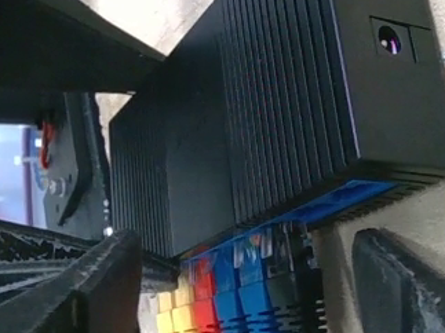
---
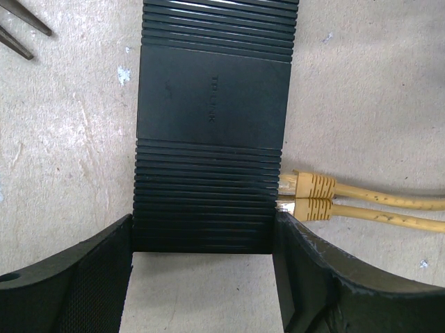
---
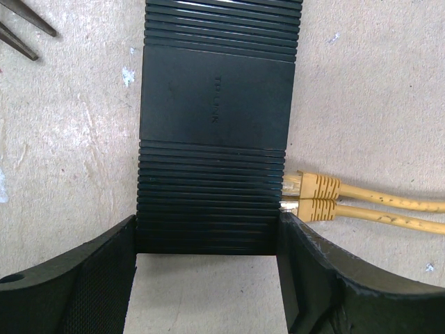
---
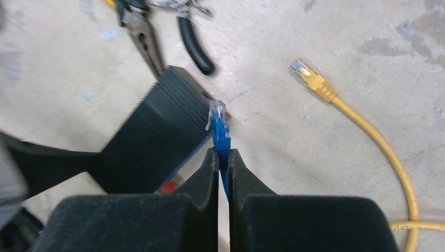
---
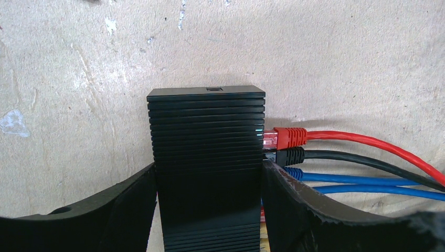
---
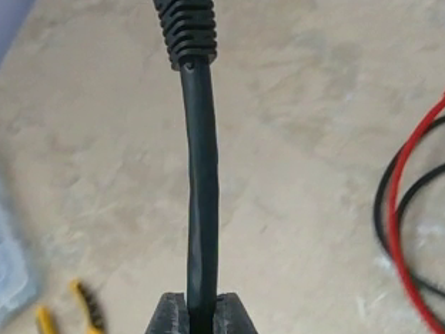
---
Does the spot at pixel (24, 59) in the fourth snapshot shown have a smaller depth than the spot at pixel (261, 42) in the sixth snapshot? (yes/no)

yes

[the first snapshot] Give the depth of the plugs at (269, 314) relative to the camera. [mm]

153

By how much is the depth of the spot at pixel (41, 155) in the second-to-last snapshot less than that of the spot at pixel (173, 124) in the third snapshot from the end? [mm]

56

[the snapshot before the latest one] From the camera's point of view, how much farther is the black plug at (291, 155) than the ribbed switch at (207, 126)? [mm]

24

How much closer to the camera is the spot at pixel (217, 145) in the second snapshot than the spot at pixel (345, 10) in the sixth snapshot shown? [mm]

426

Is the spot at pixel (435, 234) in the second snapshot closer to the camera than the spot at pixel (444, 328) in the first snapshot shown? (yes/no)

no

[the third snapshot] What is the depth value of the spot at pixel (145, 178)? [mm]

128

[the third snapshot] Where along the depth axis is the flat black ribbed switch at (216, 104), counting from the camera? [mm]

127

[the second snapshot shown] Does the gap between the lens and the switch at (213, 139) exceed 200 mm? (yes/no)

no

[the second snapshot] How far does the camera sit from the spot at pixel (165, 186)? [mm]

129

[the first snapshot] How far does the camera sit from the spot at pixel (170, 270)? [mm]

187

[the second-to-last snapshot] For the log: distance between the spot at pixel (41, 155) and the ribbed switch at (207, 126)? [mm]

112

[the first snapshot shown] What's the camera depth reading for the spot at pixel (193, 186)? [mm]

173

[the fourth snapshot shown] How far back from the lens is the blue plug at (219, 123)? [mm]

136

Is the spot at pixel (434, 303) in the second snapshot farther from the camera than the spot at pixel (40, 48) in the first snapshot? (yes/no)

no

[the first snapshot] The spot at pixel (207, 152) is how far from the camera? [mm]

166

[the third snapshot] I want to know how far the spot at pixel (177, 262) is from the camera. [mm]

163

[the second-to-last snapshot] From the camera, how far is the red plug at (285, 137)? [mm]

145

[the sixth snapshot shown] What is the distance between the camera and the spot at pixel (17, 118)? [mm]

704

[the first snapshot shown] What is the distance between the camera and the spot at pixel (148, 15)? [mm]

294

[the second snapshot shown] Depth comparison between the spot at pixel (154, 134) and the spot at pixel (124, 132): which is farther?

spot at pixel (124, 132)

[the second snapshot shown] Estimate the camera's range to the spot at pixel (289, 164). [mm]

164

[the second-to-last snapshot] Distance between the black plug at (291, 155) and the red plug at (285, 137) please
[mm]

15

